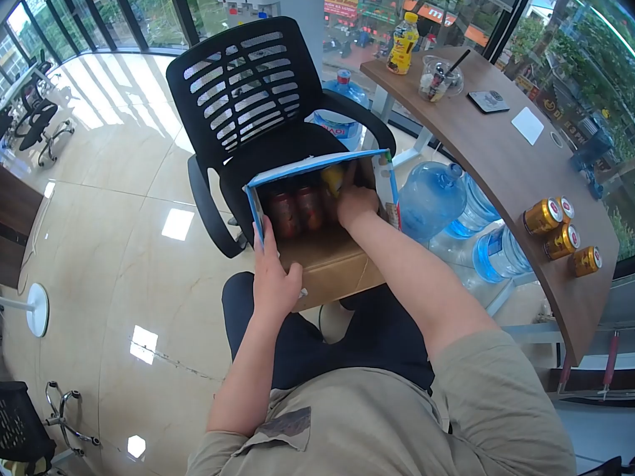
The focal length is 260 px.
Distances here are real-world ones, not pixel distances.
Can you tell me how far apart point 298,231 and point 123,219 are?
124.3 centimetres

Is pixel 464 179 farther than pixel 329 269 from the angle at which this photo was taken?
Yes

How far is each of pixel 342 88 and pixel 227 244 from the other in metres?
0.834

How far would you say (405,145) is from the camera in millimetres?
1392

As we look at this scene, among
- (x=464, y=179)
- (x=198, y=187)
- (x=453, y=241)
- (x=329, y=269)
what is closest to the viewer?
(x=329, y=269)

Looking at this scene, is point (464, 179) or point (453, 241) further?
point (453, 241)

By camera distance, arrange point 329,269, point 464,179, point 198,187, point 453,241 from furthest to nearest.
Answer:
point 453,241, point 464,179, point 198,187, point 329,269

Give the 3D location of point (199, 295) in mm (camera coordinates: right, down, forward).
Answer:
(-559, 269, 1111)

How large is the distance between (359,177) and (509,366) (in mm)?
482

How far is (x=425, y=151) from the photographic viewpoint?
4.378 ft

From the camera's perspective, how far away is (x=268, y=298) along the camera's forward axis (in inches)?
15.40

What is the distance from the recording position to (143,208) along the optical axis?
125.2 centimetres

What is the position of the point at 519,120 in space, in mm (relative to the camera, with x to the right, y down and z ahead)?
(626, -367, 546)

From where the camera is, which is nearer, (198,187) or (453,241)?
(198,187)

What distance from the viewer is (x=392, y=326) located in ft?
1.725

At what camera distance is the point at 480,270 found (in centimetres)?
112.6

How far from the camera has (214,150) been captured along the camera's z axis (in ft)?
2.365

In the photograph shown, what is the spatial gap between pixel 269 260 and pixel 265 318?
9.8cm

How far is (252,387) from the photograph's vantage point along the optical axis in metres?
0.343

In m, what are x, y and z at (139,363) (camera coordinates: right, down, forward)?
(-0.937, 0.656, 0.992)

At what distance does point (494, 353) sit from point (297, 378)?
0.392m

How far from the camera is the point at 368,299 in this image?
0.561 meters

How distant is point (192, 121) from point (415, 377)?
0.834 meters
